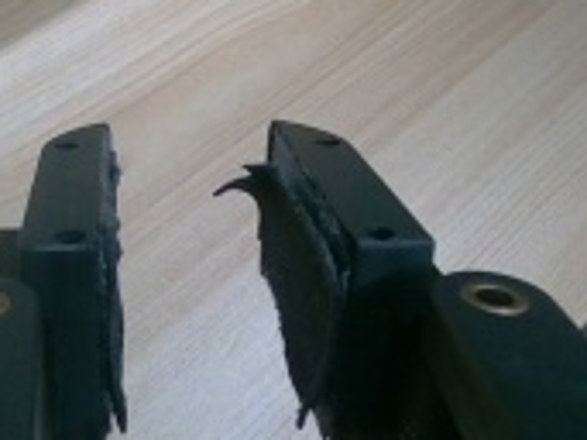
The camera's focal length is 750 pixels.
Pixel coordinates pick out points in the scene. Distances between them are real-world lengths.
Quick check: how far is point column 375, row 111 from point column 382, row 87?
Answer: 9mm.
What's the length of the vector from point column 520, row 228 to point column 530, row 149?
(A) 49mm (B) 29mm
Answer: (B) 29mm
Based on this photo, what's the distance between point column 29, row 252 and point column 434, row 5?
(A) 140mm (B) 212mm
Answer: (B) 212mm
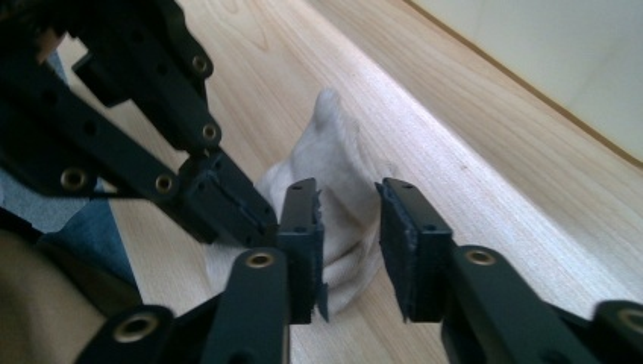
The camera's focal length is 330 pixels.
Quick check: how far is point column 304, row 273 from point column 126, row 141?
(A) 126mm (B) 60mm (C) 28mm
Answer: (B) 60mm
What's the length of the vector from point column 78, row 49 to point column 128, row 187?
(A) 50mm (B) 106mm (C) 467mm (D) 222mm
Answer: (D) 222mm
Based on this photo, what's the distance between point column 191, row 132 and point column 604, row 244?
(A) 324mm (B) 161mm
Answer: (B) 161mm
